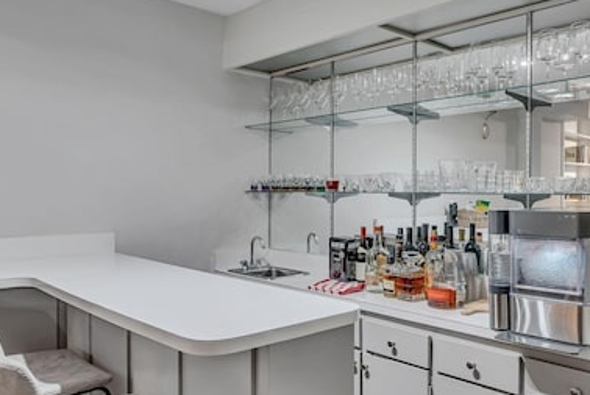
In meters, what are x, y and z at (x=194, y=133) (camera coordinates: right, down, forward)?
(-0.63, -0.40, 3.36)

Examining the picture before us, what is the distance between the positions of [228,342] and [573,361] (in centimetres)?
118

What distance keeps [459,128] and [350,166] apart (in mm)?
778

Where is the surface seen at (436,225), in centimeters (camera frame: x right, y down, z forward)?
(73, 15, 272)

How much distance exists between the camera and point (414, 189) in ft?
8.96

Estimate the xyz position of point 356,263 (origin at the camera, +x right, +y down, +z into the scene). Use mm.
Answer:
(323, 343, 2766)

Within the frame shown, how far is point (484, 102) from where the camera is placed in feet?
8.20

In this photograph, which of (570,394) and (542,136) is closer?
(570,394)

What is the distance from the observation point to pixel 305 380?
136cm

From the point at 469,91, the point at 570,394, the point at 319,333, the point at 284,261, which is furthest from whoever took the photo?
the point at 284,261

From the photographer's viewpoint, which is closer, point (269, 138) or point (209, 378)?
point (209, 378)

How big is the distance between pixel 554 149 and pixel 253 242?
6.32 ft

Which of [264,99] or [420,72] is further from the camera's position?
[264,99]

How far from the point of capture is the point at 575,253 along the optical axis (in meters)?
1.69

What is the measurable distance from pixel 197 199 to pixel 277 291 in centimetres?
177

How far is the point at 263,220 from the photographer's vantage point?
12.1 ft

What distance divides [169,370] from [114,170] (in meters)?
1.67

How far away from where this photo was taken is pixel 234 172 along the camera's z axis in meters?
3.55

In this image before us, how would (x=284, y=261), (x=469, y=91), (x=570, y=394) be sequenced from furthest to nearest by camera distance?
(x=284, y=261)
(x=469, y=91)
(x=570, y=394)

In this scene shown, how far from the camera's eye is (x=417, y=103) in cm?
272

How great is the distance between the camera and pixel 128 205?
3071mm

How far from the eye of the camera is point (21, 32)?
2.69m

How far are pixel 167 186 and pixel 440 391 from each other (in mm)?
1984
